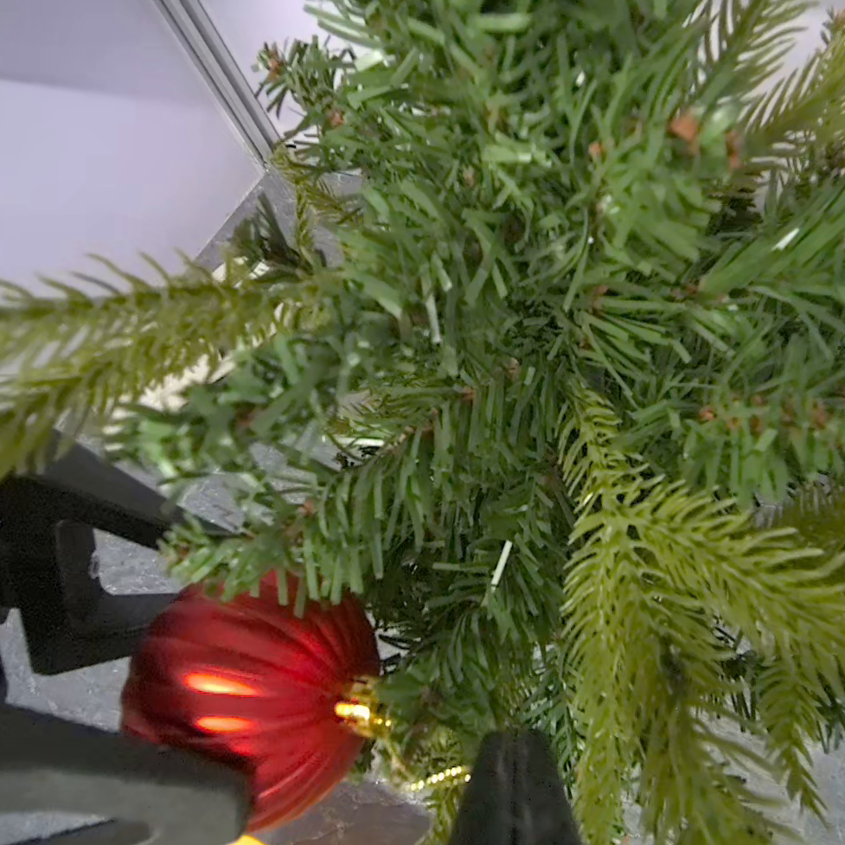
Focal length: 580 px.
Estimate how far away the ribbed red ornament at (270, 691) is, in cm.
12.6
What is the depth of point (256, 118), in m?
0.72
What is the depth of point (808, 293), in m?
0.13
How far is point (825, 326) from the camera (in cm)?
13.2
